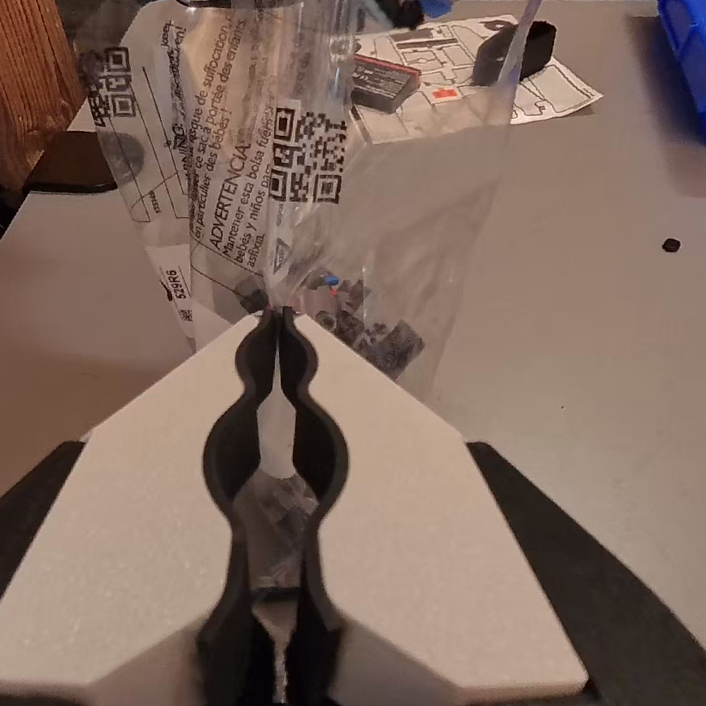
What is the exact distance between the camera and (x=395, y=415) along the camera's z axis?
102 millimetres

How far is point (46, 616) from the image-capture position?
6.5cm

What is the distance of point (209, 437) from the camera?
93 mm

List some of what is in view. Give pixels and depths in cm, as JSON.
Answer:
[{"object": "pale grey tabletop", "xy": [681, 402], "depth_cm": 30.7}]

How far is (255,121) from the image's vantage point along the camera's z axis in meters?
0.133

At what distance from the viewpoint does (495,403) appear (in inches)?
11.94

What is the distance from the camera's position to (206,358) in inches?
4.39
